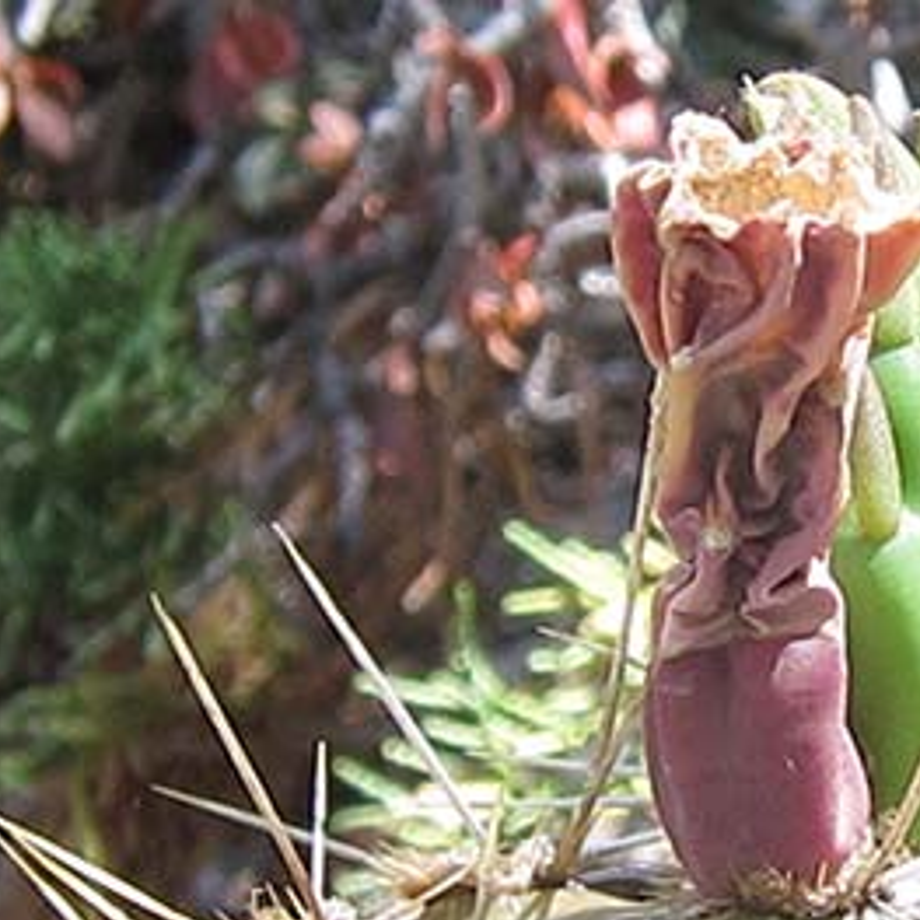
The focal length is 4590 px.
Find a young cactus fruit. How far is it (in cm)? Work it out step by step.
Pixel: (753, 487)
Edges: (753, 900), (788, 110)
Apparent span = sqrt((788 - 753)**2 + (900 - 110)**2) = 791 px
True span ~ 4.1 cm
Depth = focal length * true span / apparent span = 4590 * 4.1 / 791 = 23.8 cm
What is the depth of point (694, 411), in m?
0.236
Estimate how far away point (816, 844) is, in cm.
24.1
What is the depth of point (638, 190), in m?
0.231
